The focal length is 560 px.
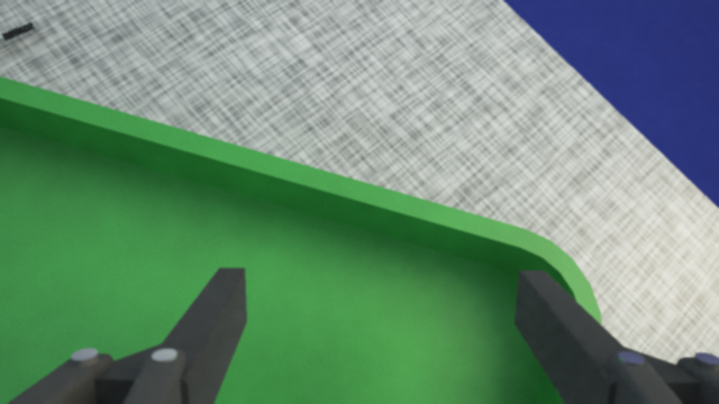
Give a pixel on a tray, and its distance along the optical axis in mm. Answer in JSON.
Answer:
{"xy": [303, 246], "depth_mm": 216}

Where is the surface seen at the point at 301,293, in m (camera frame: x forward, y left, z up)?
(0.210, 0.022, -0.035)

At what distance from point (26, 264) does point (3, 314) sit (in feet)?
0.06

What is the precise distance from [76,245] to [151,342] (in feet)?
0.15

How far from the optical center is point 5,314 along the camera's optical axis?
191 millimetres

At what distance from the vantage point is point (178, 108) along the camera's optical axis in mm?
231

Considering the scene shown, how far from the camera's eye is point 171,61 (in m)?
0.24

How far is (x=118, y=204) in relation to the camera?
210 mm

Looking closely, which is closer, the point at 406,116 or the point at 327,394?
the point at 327,394

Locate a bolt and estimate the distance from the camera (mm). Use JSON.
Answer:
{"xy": [16, 31], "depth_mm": 225}

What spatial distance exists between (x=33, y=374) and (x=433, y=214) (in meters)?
0.15

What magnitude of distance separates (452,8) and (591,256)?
0.13 meters

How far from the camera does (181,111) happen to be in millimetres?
230

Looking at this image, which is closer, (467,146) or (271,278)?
(271,278)

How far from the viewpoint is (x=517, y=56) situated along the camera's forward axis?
268 millimetres

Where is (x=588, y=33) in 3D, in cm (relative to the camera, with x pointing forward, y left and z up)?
(138.0, -56.8, 42.0)

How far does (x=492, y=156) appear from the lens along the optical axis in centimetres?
24.7

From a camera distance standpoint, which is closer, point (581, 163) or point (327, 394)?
point (327, 394)

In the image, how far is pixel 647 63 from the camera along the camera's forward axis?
1.38 metres
